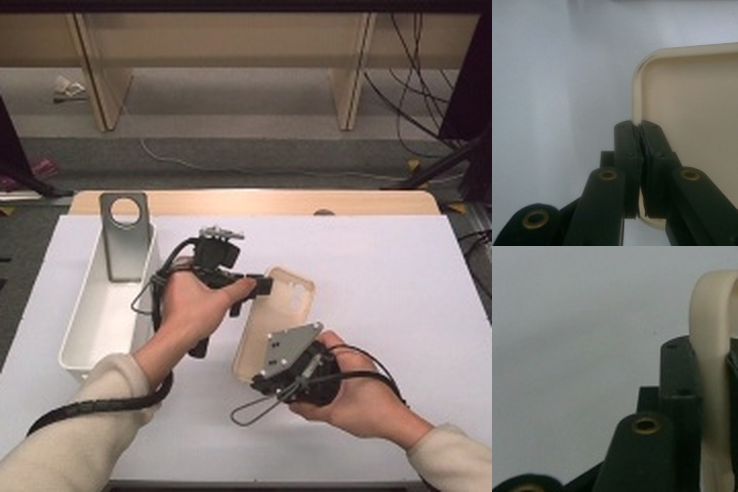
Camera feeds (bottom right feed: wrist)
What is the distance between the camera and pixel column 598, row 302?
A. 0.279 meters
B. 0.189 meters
A
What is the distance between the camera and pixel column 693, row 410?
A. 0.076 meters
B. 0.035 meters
A
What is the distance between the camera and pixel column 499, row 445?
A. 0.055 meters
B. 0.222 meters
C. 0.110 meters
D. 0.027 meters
B
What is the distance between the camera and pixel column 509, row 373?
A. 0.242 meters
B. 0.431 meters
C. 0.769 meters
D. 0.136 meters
A
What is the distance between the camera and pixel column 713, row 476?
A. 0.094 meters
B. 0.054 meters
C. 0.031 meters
A
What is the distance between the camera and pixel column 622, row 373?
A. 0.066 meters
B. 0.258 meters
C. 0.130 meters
B
